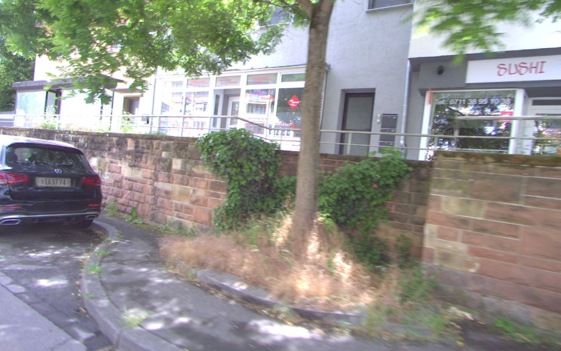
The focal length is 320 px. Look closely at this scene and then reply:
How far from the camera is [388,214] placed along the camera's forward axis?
18.0 ft

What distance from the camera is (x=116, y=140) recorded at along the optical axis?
24.8ft

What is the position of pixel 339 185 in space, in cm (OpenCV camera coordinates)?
(102, 17, 548)

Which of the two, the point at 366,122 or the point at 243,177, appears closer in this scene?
the point at 243,177

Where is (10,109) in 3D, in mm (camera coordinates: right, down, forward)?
(-17361, -4060, 20802)

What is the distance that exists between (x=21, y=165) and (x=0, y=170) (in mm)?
271

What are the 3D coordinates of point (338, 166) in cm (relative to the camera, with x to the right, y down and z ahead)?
(109, -15, 598)

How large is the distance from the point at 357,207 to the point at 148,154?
455cm

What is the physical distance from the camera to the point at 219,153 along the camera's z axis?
538 cm

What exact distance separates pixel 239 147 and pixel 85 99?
2.61 meters

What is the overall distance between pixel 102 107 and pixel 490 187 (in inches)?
170

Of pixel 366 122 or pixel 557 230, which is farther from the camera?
pixel 366 122

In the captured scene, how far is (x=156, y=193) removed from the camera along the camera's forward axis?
6717 mm

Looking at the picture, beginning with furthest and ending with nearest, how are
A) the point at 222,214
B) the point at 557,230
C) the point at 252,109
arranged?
the point at 252,109 → the point at 222,214 → the point at 557,230

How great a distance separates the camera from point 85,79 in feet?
11.3

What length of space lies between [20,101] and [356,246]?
79.3 feet

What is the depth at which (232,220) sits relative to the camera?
18.6ft

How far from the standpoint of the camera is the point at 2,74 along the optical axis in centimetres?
1915

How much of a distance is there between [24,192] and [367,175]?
5.47 metres

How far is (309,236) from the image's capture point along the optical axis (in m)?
4.54

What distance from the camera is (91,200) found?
581 centimetres

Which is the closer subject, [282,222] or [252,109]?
[282,222]

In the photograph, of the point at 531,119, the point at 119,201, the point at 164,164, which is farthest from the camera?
the point at 119,201
